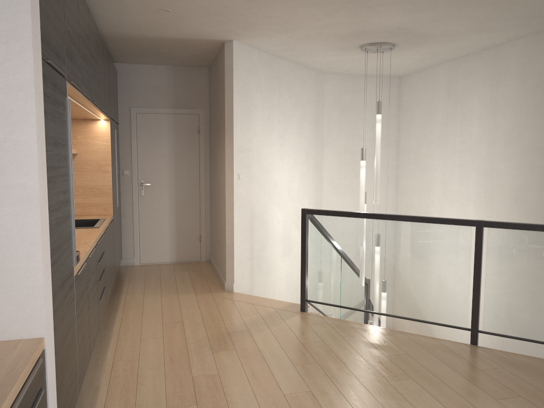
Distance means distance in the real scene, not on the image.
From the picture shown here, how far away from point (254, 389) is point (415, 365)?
1.19 meters

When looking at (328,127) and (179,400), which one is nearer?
(179,400)

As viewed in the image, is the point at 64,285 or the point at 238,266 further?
the point at 238,266

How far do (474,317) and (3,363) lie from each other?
3302mm

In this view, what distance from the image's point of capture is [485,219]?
17.6 ft

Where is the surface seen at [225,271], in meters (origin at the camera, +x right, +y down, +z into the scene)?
(-0.52, 0.76, 5.28)

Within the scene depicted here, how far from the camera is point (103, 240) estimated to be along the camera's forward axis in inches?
163

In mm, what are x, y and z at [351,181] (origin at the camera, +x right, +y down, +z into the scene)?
(1201, -333, 7122)

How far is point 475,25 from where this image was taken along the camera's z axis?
4334 millimetres

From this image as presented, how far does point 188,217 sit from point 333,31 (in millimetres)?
3268

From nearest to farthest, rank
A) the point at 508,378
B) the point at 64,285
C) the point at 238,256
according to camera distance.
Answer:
the point at 64,285 < the point at 508,378 < the point at 238,256

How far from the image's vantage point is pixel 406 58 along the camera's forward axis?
5.79 m

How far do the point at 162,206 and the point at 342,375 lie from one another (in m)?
3.98

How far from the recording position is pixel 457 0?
3.65 metres

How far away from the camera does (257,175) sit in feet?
17.9

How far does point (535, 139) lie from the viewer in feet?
15.2

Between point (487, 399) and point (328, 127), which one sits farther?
point (328, 127)

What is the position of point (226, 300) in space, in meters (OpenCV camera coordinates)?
(-0.48, 1.00, 4.90)

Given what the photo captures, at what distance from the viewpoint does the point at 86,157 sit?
504cm

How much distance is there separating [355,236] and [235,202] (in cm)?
149

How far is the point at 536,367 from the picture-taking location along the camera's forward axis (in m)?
3.36

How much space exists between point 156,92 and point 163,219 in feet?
5.67

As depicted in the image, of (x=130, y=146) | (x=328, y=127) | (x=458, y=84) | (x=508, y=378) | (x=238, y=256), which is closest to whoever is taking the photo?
(x=508, y=378)
